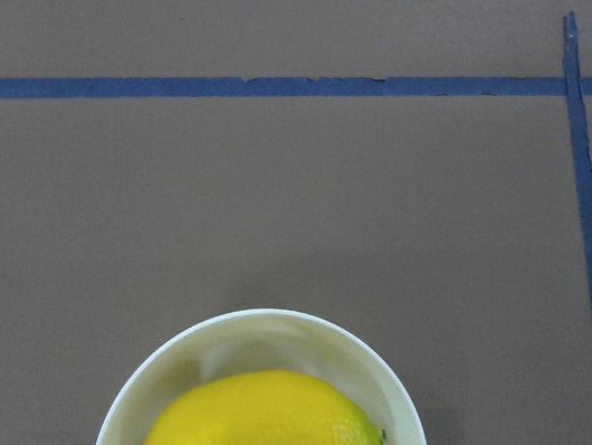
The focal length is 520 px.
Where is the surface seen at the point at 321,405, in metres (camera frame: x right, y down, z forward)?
(0.009, 0.069, 0.194)

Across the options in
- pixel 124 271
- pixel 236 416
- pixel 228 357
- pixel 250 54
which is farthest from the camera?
pixel 250 54

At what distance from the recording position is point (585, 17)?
278mm

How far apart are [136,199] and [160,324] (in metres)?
0.059

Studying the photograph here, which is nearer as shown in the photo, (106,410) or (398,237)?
(106,410)

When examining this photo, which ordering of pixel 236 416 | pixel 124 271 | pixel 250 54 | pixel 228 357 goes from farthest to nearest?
pixel 250 54 → pixel 124 271 → pixel 228 357 → pixel 236 416

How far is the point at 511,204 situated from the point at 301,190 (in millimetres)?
104

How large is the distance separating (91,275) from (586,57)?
27.2cm

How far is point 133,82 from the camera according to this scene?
9.78 inches

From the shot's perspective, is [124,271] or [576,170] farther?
[576,170]

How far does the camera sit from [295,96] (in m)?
0.255

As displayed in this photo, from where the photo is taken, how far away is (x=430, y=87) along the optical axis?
26.3 cm

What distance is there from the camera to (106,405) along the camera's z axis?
22.6 cm

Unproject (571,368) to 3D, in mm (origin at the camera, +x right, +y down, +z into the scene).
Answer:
(131, 70, 248)

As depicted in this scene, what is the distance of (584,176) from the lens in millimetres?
262

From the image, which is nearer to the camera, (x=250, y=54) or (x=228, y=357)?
(x=228, y=357)

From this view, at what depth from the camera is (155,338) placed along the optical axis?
232mm

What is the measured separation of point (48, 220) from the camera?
23.5 centimetres

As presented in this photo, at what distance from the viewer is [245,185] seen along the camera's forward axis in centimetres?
24.6

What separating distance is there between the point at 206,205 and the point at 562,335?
18.1 cm

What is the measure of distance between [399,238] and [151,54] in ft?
0.489

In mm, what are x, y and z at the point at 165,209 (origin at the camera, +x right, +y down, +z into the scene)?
(-61, -6, 241)

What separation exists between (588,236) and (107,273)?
232mm
